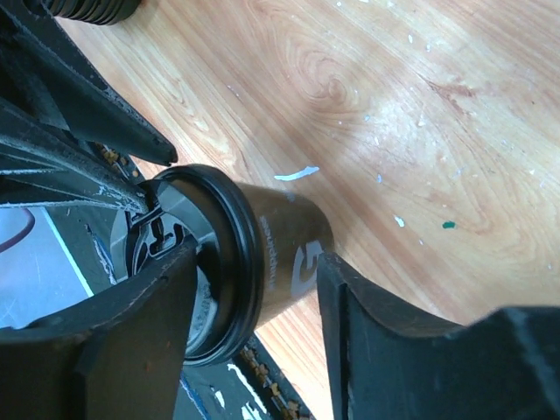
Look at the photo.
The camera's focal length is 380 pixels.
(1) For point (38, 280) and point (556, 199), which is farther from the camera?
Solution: Point (38, 280)
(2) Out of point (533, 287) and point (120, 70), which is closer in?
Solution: Point (533, 287)
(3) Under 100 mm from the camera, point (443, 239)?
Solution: Nope
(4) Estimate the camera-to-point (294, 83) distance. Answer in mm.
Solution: 236 mm
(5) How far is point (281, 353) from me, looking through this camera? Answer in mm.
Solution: 265 mm
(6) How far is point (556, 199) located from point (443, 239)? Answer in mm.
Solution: 51 mm
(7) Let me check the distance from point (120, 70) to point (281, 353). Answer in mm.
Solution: 280 mm
